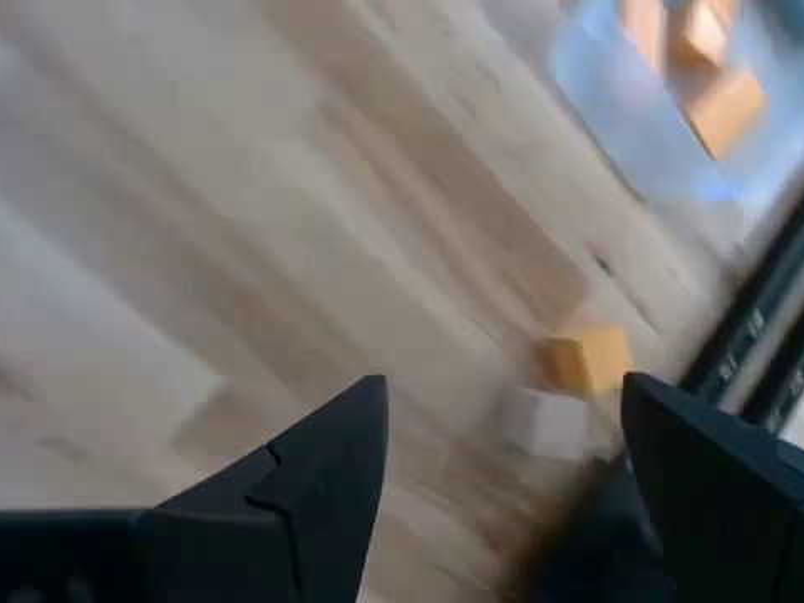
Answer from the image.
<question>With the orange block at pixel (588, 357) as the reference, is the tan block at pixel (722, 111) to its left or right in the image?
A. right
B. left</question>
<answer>A</answer>
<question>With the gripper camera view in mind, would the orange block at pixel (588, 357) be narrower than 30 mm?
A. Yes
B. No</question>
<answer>B</answer>
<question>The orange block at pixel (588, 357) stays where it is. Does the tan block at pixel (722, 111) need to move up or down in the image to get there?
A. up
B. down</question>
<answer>B</answer>
